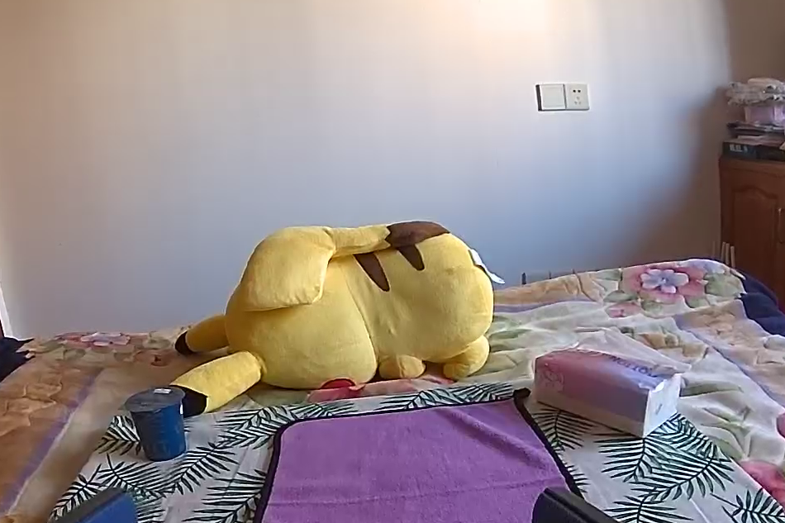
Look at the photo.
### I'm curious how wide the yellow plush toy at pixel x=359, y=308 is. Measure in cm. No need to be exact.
Approx. 21 centimetres.

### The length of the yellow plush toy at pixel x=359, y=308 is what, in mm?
Approx. 370 millimetres.

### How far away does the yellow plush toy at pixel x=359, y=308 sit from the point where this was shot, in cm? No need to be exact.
Approx. 84 centimetres.

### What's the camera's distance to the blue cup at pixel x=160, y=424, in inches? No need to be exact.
Approx. 25 inches.

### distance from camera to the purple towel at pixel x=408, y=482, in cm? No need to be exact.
Approx. 55 centimetres.

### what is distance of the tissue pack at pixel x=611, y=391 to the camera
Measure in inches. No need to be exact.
Approx. 24 inches.

